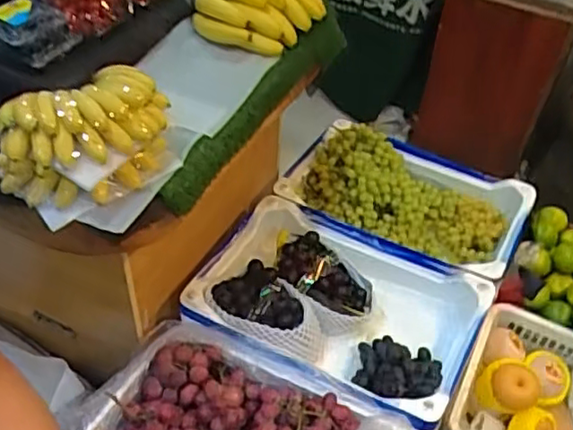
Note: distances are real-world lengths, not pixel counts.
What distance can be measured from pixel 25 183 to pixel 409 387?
0.733m

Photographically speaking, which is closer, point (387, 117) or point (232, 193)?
point (232, 193)

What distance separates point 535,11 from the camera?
174.5 centimetres

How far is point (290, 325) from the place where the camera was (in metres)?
1.232

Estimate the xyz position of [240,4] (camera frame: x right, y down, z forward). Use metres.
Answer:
(-0.077, -0.354, 1.102)

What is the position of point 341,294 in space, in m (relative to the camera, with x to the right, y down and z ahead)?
(0.112, 0.163, 1.316)

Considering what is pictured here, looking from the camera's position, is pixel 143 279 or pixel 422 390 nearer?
pixel 422 390

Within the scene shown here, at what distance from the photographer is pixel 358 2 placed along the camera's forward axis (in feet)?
6.038

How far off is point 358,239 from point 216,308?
0.368 m

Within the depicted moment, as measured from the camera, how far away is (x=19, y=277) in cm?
129.6

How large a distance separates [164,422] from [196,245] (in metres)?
0.598

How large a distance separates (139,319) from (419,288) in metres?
0.591

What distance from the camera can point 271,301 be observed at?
1.262m

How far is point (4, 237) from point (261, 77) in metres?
0.573

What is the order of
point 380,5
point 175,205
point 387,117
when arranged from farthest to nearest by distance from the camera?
1. point 387,117
2. point 380,5
3. point 175,205

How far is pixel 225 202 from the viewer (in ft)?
5.161

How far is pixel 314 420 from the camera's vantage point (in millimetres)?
1093

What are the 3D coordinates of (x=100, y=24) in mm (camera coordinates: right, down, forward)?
(-290, -297, 1016)

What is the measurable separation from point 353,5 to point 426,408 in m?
1.210

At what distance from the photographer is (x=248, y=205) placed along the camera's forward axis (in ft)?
5.358

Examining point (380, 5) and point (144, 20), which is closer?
point (144, 20)

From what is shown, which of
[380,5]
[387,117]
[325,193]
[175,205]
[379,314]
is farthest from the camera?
[387,117]

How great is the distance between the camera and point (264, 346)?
3.959 ft
